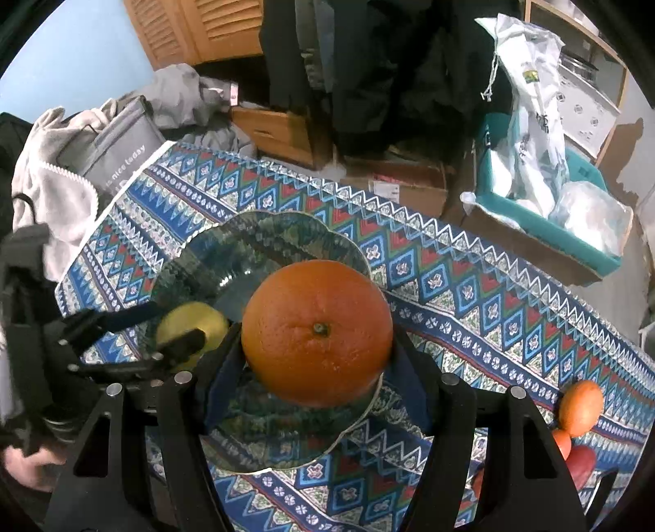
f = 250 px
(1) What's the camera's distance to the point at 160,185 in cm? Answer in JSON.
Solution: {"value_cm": 34.8}
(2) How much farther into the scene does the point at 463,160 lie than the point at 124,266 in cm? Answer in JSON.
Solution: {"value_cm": 14.4}
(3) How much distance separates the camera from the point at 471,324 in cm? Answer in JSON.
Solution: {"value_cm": 19.4}
